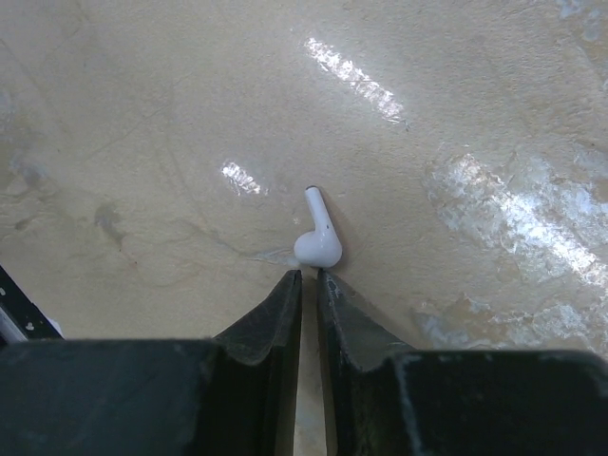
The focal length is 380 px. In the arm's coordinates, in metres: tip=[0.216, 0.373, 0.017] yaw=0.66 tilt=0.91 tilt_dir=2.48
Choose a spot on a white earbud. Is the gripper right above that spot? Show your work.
White earbud: pixel (317, 249)
Going straight down, the gripper lands at: (312, 277)
Offset right in the picture ~ 0.004 m
Offset up in the picture ~ 0.012 m
Picture right, in the arm's axes = (cos(yaw), sin(yaw)) = (cos(0.66), sin(0.66)) = (0.790, 0.613)
Picture up, in the arm's axes = (-sin(yaw), cos(yaw)) = (-0.613, 0.790)
Move = offset right * picture right + offset up * picture up = 0.004 * (0.790, 0.613) + 0.012 * (-0.613, 0.790) = (-0.004, 0.012) m
Target = tip + move = (0.216, 0.373) + (-0.004, 0.012) = (0.212, 0.385) m
Length of the move = sqrt((-0.004)**2 + 0.012**2) = 0.013 m
Lined up (within 0.02 m)? 0.013 < 0.02, so yes
